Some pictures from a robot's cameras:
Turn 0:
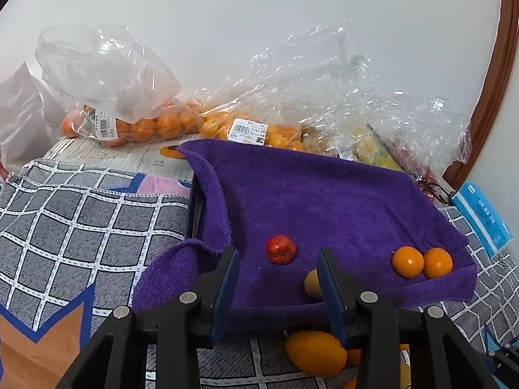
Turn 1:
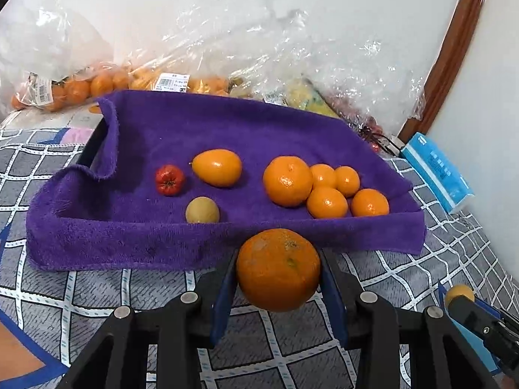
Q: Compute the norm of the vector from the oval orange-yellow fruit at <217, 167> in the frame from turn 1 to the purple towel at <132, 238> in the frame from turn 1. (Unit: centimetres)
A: 9.5 cm.
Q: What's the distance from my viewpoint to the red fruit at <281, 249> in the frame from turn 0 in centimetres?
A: 18.2 cm.
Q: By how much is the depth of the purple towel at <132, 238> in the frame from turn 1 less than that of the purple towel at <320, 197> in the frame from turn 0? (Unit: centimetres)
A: 18.0 cm.
